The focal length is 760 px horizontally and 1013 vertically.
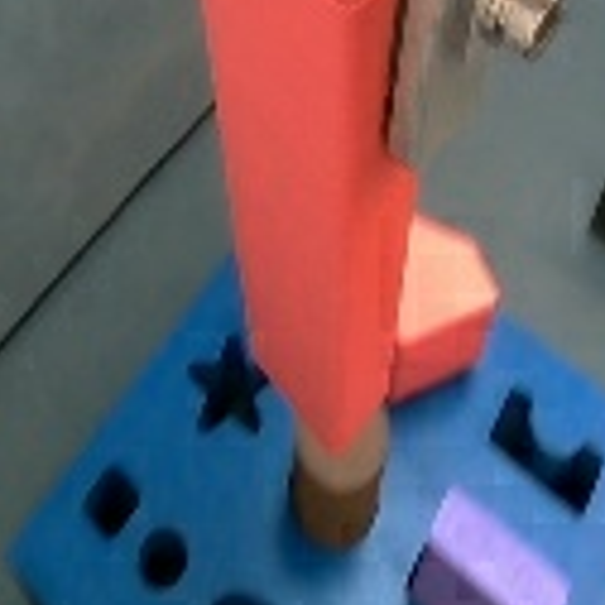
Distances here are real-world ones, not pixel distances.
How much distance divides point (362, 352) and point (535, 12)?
111 mm

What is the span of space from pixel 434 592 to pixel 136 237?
0.260 meters

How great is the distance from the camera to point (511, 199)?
0.515 metres

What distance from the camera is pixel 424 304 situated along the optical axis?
355mm

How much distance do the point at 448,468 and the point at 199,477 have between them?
121mm

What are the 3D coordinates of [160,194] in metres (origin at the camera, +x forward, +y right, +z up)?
(0.508, -0.096, 0.056)

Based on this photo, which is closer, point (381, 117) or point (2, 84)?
point (381, 117)

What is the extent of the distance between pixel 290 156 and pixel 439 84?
0.038 metres

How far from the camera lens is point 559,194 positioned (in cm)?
51.9

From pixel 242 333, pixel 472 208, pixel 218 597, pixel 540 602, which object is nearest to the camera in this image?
pixel 540 602

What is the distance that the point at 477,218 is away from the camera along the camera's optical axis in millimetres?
507

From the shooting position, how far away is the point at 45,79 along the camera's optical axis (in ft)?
1.498

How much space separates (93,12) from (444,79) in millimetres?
408

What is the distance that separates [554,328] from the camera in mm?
472

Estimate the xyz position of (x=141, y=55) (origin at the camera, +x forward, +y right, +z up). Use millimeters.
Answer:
(498, -109, 126)

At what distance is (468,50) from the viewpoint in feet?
0.377

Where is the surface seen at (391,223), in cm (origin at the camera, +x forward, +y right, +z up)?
(16.6, 2.0, 1.3)

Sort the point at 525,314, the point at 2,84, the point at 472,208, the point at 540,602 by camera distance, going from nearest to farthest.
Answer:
the point at 540,602, the point at 2,84, the point at 525,314, the point at 472,208

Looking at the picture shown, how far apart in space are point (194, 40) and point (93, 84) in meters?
0.082

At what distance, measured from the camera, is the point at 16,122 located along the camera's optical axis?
0.447 metres

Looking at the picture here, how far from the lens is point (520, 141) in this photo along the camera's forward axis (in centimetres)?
53.8

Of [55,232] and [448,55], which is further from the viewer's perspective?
[55,232]

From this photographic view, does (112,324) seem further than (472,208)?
No
